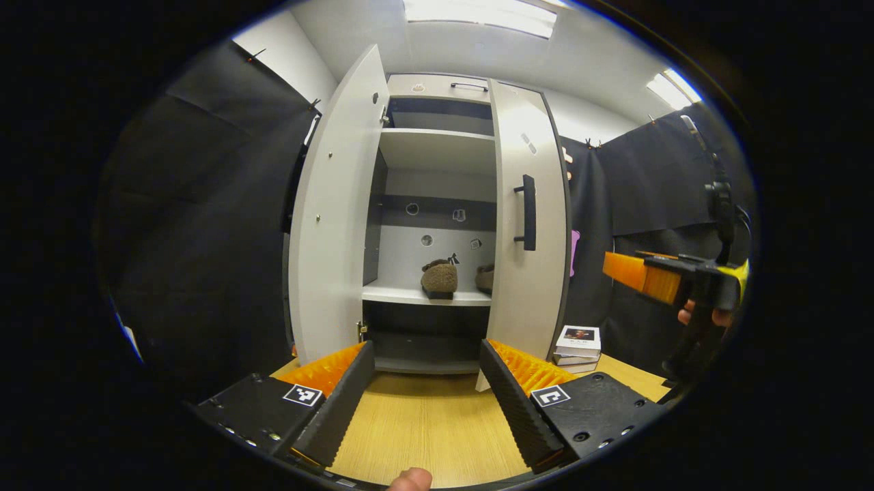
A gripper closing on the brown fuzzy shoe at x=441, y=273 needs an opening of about 77 mm.
